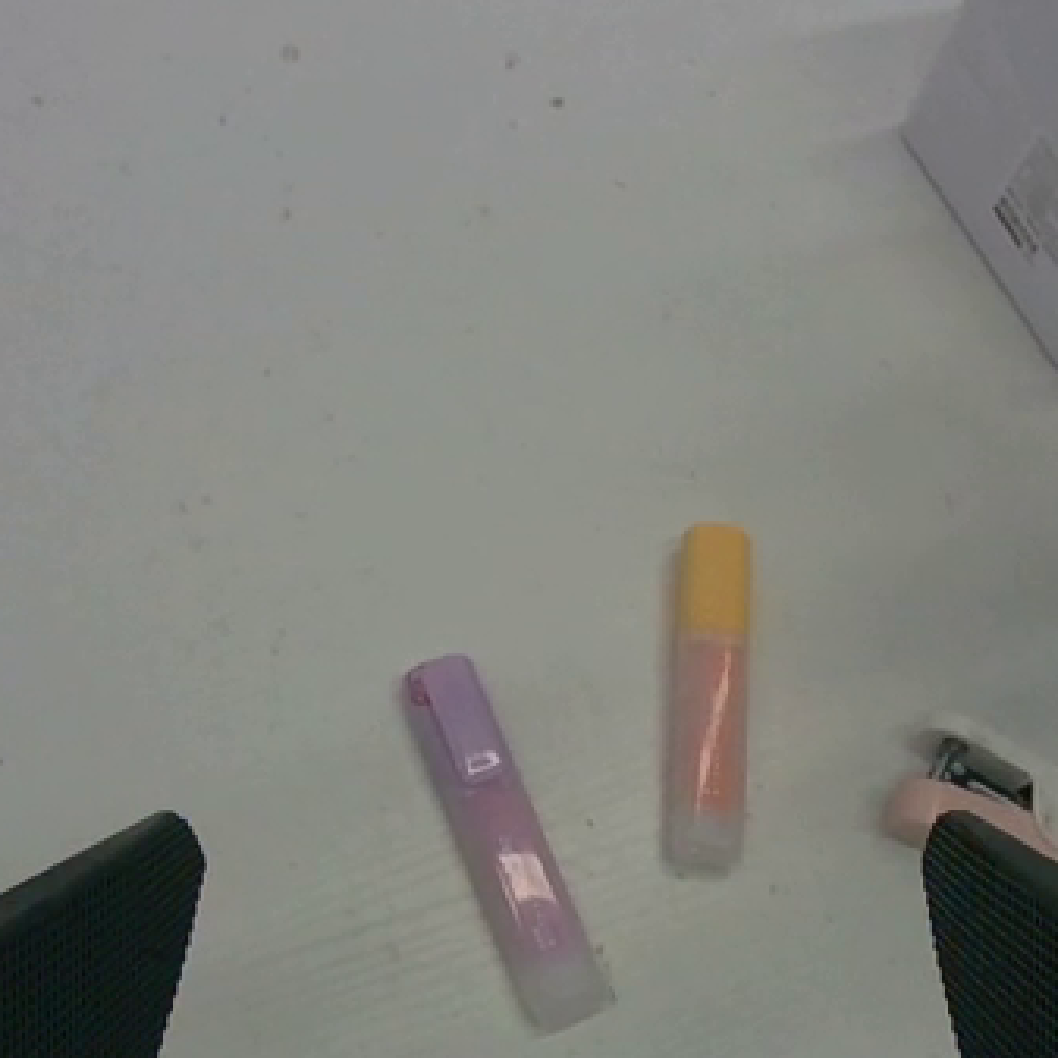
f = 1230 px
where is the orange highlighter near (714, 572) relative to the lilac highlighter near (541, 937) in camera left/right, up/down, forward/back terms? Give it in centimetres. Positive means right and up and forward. (5.5, 11.2, 4.9)
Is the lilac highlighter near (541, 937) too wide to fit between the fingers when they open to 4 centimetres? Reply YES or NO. NO
